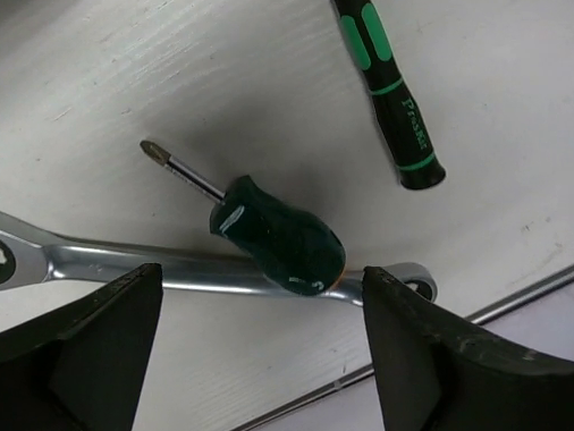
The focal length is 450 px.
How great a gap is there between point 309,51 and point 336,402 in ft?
0.696

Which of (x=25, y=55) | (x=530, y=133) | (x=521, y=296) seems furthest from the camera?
(x=521, y=296)

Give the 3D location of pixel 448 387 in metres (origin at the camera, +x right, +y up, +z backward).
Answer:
(0.027, -0.029, -0.074)

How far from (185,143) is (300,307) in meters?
0.107

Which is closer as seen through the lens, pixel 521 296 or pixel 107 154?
pixel 107 154

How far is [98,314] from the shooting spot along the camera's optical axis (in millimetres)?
98

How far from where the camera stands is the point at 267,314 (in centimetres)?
23.4

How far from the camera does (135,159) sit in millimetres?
180

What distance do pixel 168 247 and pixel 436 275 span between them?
140mm

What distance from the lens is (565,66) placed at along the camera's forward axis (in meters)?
0.190

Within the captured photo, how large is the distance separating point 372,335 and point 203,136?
0.332ft

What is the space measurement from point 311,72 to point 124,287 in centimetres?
10.8

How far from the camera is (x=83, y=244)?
0.195 meters

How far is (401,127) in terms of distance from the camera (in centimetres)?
17.6

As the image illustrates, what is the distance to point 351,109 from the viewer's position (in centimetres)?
18.4

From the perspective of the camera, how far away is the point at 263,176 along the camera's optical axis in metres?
0.193

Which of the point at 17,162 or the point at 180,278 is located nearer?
the point at 17,162

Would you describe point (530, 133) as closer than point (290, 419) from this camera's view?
Yes

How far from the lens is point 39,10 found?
0.148 metres

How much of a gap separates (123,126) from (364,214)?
0.373 ft

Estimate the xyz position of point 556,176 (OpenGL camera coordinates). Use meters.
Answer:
(0.132, 0.019, -0.219)

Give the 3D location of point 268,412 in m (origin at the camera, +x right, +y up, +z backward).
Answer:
(-0.012, -0.124, -0.277)

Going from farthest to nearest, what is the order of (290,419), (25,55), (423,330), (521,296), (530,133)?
(290,419) → (521,296) → (530,133) → (25,55) → (423,330)
